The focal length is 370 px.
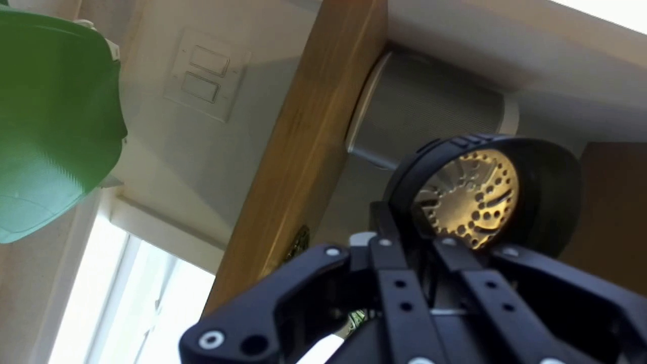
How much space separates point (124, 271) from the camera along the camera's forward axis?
0.734 meters

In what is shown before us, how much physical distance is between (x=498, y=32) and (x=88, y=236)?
0.689m

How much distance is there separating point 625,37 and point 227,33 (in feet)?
1.738

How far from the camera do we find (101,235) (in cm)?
67.4

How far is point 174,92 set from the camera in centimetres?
63.7

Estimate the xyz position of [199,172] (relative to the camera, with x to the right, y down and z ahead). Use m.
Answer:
(-0.220, -0.020, 0.646)

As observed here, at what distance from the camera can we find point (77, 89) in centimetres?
41.8

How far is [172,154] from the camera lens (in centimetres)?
65.0

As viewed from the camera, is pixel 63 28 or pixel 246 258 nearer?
pixel 246 258

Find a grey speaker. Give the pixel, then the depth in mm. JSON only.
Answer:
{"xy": [435, 106], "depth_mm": 387}

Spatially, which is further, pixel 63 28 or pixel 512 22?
pixel 63 28

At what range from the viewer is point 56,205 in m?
0.462

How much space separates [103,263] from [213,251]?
0.237 m

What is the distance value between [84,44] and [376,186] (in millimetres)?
422

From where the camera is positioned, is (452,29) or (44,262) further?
(44,262)

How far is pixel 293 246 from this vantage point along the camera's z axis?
0.389 m

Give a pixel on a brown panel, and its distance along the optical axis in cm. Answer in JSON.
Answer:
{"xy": [614, 213], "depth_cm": 43.0}

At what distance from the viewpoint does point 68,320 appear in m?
0.689

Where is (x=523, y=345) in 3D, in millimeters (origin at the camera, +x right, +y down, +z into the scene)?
(39, 32, 74)
